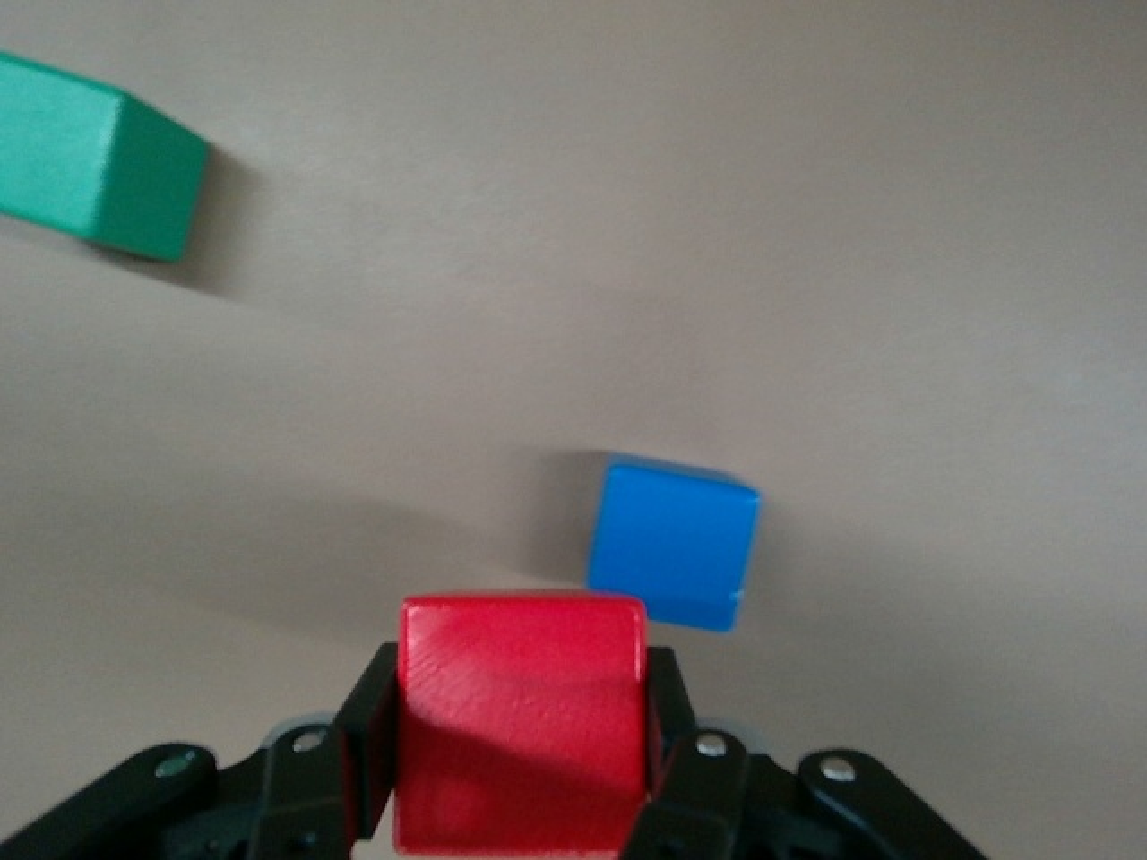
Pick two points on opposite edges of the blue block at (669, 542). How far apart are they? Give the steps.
Real size: about 5.1 cm
Edges: (594, 528), (749, 558)
Size in the image = sqrt((749 - 594)^2 + (558 - 528)^2) = 158 px
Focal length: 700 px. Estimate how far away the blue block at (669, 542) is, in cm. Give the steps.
Depth = focal length * real size / size in the image = 700 * 5.1 / 158 = 22.6 cm
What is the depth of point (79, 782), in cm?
28.7
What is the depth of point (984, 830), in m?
0.280
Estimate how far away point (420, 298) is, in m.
0.270
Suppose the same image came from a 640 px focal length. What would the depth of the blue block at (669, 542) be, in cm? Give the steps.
Depth = focal length * real size / size in the image = 640 * 5.1 / 158 = 20.7 cm
